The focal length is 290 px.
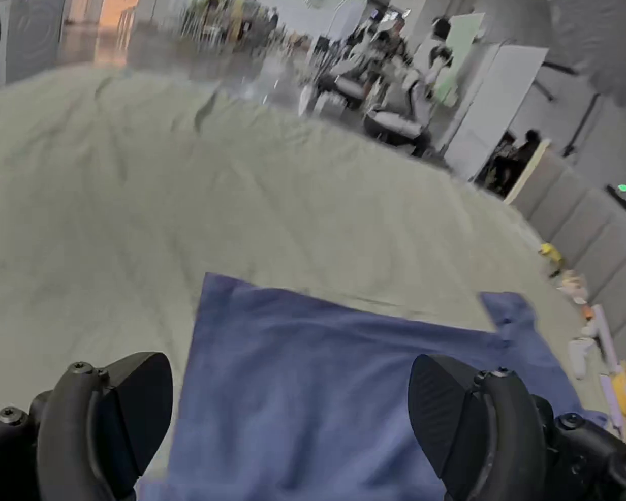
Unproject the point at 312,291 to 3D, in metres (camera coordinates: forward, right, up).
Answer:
(0.310, 0.000, -0.044)

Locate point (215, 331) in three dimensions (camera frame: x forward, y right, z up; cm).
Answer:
(23.7, -8.4, -7.2)

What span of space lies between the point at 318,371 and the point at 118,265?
0.712 ft

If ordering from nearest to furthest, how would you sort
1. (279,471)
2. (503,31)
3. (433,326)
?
(279,471), (433,326), (503,31)

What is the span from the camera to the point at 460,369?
0.290ft

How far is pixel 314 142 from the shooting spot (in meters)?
0.631

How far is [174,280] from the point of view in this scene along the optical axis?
25.9cm

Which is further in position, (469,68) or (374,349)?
(469,68)

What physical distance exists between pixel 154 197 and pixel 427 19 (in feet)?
18.999

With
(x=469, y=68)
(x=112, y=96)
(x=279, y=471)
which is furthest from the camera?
(x=469, y=68)

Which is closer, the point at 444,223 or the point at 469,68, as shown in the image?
the point at 444,223

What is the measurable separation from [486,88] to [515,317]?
3511 mm

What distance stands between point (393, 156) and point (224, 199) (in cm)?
54.3

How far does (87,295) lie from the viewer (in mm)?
210

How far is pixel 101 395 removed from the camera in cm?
5.9

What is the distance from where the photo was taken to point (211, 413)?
18.7cm

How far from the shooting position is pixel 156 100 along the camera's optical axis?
0.555m

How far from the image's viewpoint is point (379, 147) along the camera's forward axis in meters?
0.775

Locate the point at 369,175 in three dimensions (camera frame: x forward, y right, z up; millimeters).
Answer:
(594, 121, 158)

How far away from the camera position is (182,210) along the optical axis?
0.330 m

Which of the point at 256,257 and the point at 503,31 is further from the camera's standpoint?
the point at 503,31

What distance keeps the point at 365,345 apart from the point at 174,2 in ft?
22.979

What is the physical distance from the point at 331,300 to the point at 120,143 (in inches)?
16.38
